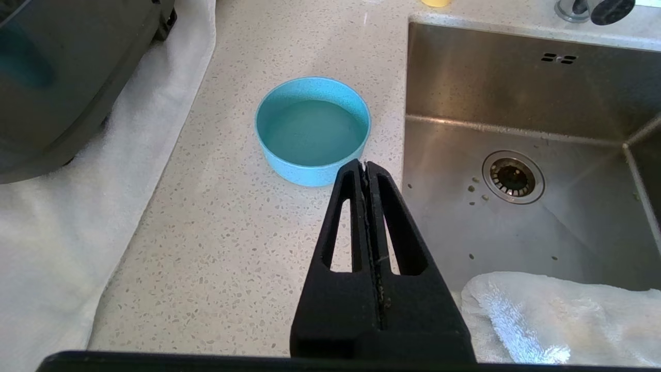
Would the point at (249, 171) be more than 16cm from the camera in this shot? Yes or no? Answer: Yes
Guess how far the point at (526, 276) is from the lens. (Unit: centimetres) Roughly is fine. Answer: 28cm from the camera.
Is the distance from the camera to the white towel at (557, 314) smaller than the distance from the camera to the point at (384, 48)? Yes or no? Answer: Yes
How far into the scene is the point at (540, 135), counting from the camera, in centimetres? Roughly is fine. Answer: It's roughly 58cm from the lens.
